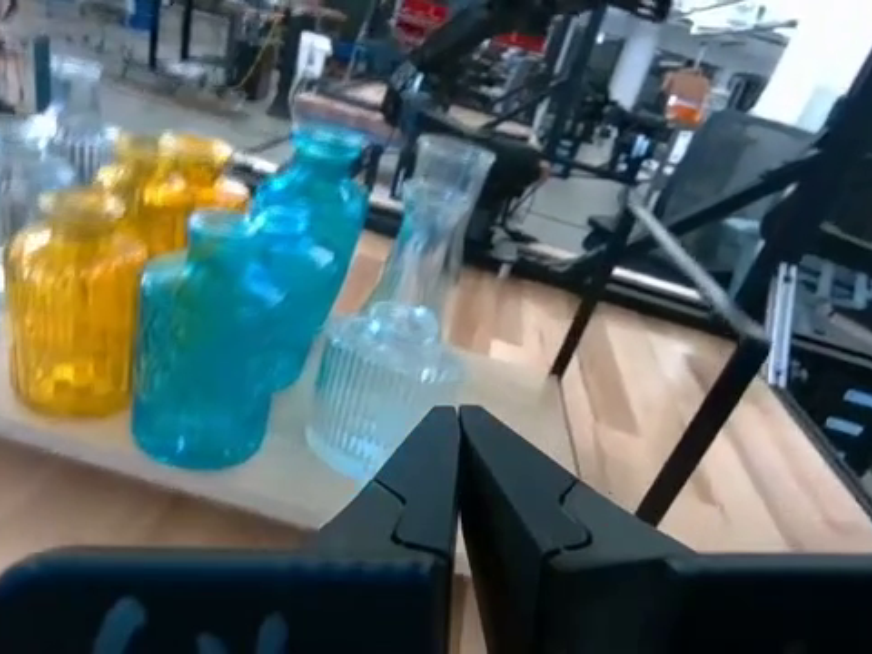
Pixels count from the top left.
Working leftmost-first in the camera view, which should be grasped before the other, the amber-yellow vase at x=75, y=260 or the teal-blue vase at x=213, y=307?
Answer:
the amber-yellow vase
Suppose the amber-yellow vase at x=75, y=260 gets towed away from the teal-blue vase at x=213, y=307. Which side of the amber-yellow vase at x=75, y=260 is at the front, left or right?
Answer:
left
